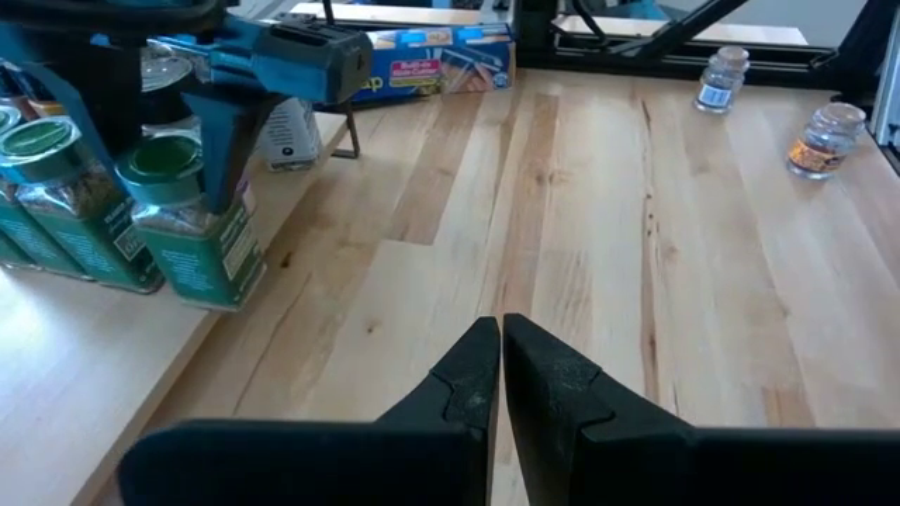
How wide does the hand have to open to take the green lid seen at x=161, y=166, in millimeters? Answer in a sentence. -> The green lid seen at x=161, y=166 is approximately 37 mm in width.
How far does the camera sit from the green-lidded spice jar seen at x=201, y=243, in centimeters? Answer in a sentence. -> In this image, the depth of the green-lidded spice jar seen at x=201, y=243 is roughly 24.3 cm.
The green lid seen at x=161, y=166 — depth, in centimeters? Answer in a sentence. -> The range from the camera to the green lid seen at x=161, y=166 is 21.9 cm.
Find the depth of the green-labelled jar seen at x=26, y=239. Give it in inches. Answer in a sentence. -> Looking through the camera, the green-labelled jar seen at x=26, y=239 is about 11.0 in away.
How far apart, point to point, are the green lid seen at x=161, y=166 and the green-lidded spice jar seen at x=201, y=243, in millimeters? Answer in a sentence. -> The green lid seen at x=161, y=166 and the green-lidded spice jar seen at x=201, y=243 are 44 mm apart.
